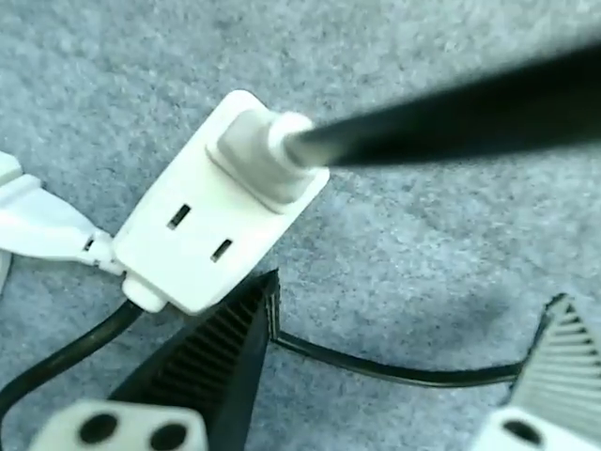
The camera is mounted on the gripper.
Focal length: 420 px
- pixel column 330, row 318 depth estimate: 13 cm
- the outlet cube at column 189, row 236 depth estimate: 9 cm
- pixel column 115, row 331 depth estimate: 11 cm
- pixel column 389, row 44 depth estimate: 10 cm
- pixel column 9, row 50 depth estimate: 10 cm
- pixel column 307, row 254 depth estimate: 12 cm
